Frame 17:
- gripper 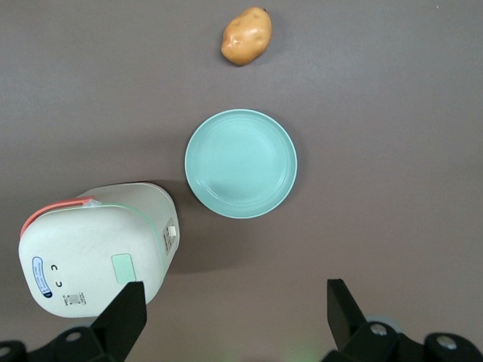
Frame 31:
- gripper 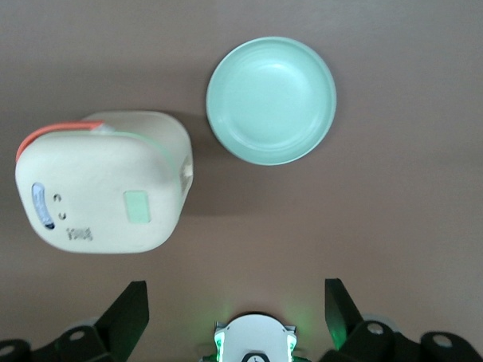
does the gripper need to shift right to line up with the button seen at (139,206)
No.
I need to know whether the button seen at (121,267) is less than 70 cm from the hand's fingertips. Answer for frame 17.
Yes.
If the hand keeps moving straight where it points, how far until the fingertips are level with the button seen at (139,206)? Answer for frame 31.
21.1 cm.
